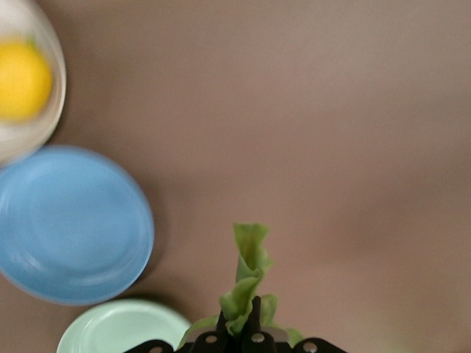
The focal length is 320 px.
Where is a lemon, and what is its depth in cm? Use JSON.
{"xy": [26, 72], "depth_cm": 30.1}
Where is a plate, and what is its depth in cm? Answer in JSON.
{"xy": [111, 328], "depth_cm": 40.2}
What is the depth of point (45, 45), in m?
0.321
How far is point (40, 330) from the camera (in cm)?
41.4
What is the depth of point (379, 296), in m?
0.461
